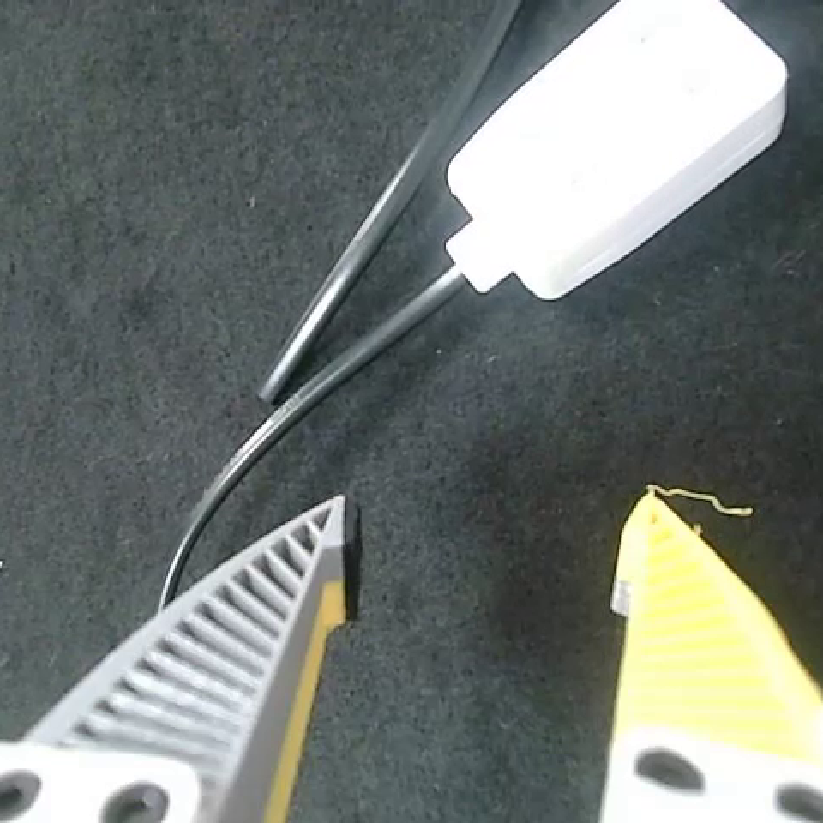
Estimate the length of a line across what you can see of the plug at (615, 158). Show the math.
Physical size: about 3.3 cm
Opposite edges: (545, 68), (666, 223)
Size in pixels = sqrt((666 - 545)^2 + (223 - 68)^2) = 197 px
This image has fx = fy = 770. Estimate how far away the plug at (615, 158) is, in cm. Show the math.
Depth = focal length * physical size / size in pixels = 770 * 3.3 / 197 = 12.9 cm
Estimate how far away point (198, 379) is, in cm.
17.0
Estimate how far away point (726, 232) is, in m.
0.133
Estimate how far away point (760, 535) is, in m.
0.125
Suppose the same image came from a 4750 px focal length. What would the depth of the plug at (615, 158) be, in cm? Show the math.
Depth = focal length * physical size / size in pixels = 4750 * 3.3 / 197 = 79.6 cm
